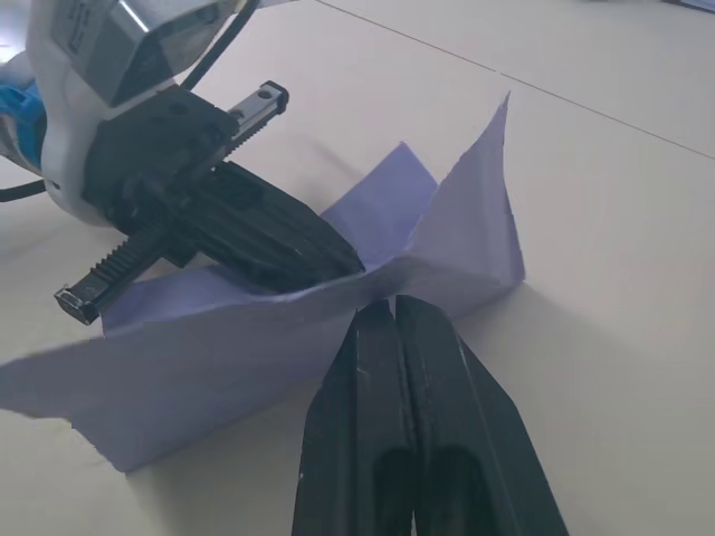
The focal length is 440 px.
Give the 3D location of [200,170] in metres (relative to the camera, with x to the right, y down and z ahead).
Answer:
(-0.051, -0.031, 0.141)

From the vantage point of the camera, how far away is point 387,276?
0.300 feet

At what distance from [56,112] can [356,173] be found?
5.28 inches

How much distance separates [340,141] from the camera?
25.1 cm

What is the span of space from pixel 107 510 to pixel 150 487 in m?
0.012

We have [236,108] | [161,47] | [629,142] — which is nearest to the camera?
[161,47]

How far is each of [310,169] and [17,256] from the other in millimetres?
146

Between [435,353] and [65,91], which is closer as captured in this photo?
[435,353]

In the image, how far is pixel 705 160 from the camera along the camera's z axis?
0.767 ft

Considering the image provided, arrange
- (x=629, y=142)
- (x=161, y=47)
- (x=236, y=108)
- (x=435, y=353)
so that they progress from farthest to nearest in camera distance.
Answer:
(x=629, y=142) → (x=236, y=108) → (x=161, y=47) → (x=435, y=353)

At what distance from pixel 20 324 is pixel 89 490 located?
8.8 centimetres

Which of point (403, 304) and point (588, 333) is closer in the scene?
point (403, 304)

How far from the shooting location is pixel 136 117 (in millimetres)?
139

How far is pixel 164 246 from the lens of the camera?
0.471 feet

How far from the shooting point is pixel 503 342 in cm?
15.5

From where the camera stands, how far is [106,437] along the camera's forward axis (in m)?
0.119

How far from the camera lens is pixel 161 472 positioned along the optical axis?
0.446 ft

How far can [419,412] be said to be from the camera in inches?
2.42

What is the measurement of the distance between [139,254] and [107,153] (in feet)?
0.107

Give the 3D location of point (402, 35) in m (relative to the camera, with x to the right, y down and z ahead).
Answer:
(0.038, -0.194, 0.367)

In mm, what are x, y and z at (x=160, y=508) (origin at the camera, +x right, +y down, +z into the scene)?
(-58, 72, 128)

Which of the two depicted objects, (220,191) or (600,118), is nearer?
(220,191)

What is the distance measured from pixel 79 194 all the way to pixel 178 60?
2.18 inches
